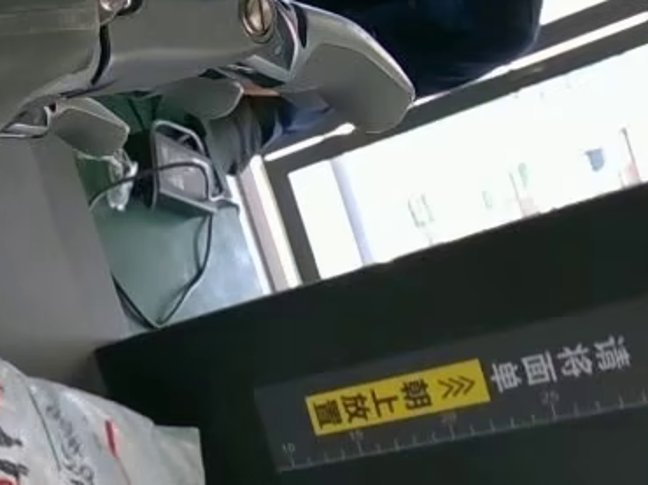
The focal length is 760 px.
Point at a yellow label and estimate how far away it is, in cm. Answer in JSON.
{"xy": [442, 389], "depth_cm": 36.2}
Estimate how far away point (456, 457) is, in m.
0.363
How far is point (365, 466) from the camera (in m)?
0.382
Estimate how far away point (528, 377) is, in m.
0.347
